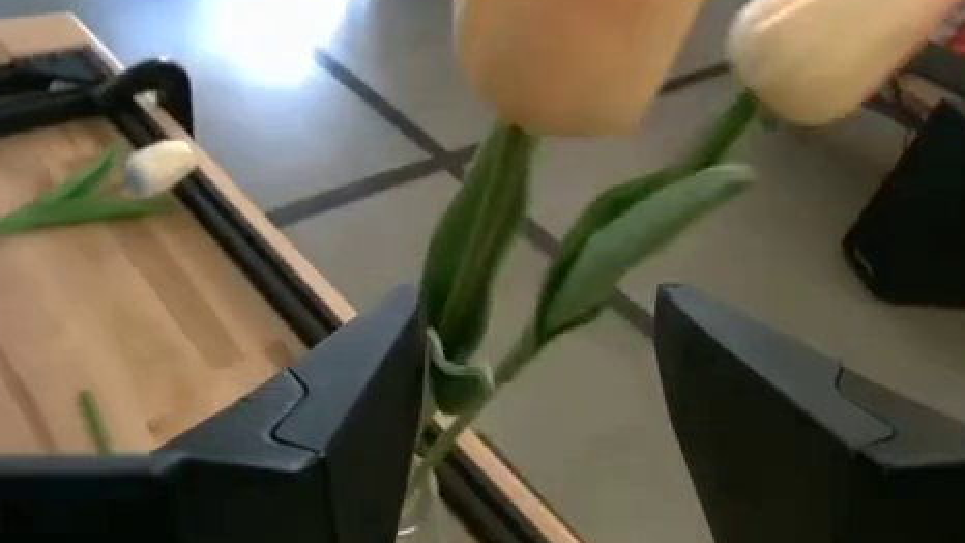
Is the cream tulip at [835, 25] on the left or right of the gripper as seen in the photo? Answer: right
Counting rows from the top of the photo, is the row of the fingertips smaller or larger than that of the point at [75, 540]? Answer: smaller
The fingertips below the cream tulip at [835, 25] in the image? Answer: yes
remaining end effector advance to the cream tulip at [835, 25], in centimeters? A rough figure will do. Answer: around 4 centimetres
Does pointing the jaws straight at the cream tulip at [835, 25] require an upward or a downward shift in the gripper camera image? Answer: up
